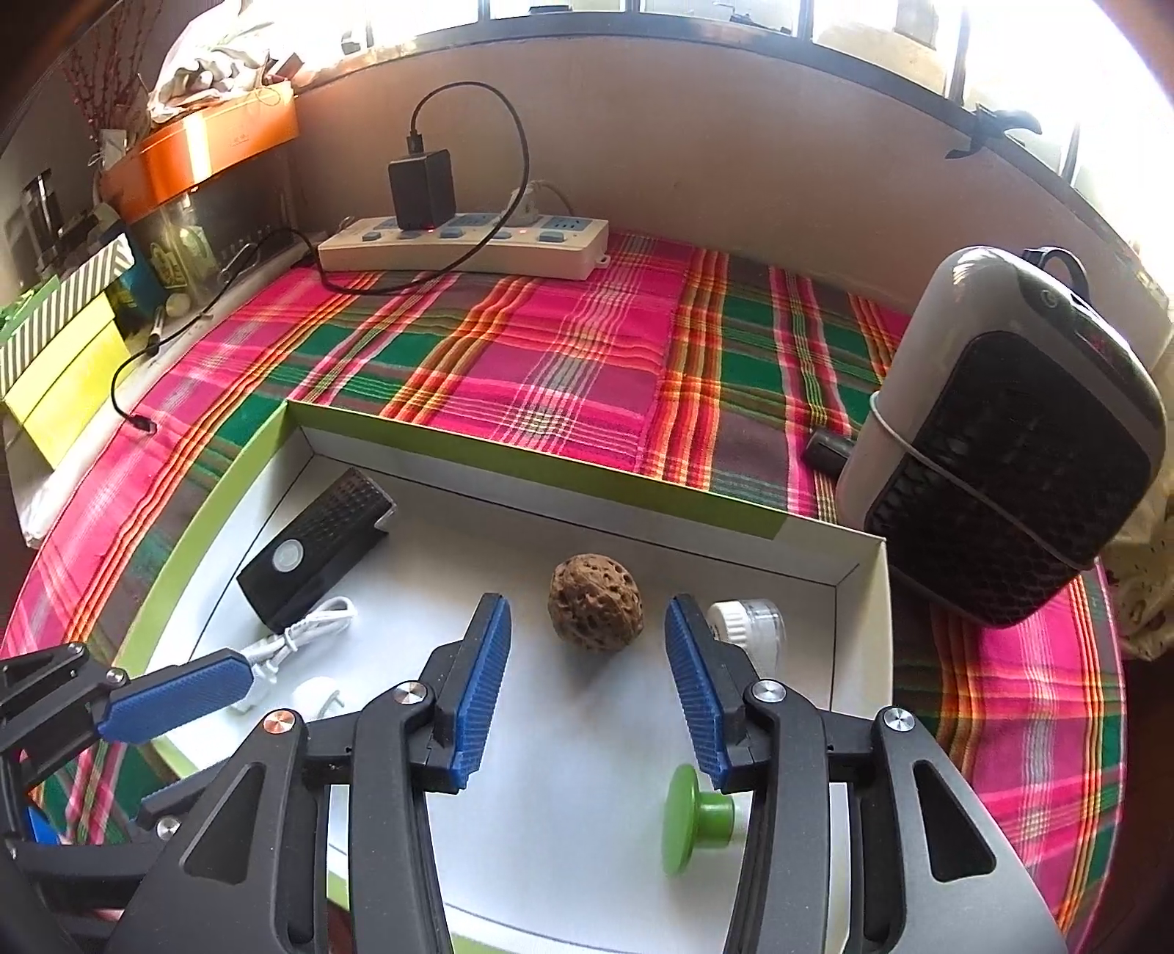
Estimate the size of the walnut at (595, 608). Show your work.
True size ≈ 2.8 cm
Edges: (595, 554), (595, 650)
Size in pixels = 650 - 554 = 96 px
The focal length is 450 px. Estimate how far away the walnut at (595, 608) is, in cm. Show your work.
Depth = focal length · true size / size in pixels = 450 · 2.8 / 96 = 13.1 cm
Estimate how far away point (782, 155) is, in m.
0.264
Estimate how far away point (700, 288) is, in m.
0.299
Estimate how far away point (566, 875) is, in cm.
9.6
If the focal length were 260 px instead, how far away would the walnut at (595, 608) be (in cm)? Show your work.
Depth = focal length · true size / size in pixels = 260 · 2.8 / 96 = 7.6 cm
